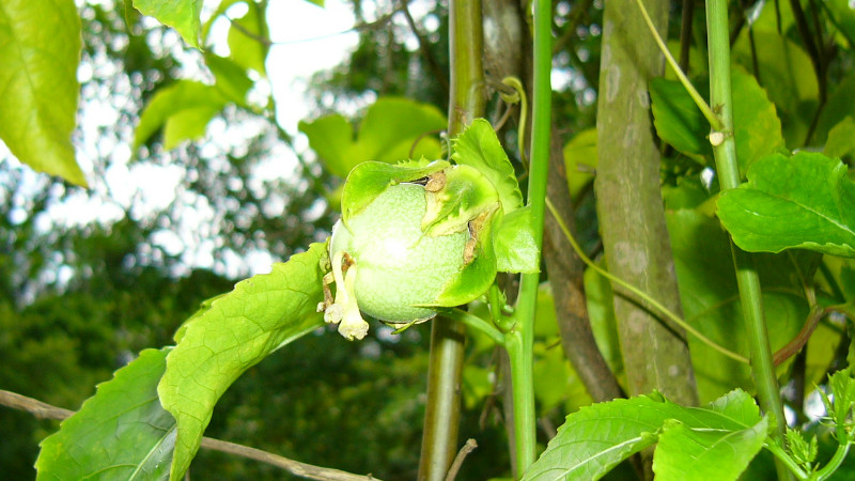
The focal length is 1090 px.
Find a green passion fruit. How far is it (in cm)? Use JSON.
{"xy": [390, 262], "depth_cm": 29.1}
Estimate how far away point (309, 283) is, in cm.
30.9
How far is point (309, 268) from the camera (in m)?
0.307
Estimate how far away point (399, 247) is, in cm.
29.2
